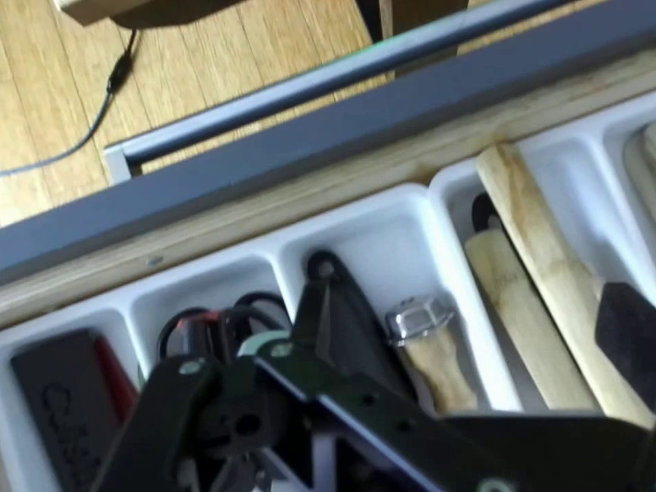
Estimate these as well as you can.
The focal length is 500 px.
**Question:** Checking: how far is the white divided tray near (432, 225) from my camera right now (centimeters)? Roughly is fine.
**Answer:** 28 centimeters

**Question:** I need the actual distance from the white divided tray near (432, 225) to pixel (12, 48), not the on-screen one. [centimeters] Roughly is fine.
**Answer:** 134 centimeters

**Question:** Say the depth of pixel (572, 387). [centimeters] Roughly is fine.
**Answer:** 26 centimeters

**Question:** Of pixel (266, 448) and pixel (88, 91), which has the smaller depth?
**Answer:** pixel (266, 448)

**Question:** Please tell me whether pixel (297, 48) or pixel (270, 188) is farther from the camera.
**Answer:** pixel (297, 48)

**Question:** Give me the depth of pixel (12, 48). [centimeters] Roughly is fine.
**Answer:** 125 centimeters

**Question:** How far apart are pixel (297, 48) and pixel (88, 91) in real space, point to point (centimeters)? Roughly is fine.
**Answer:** 50 centimeters

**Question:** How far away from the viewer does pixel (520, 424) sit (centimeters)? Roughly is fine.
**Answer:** 9 centimeters

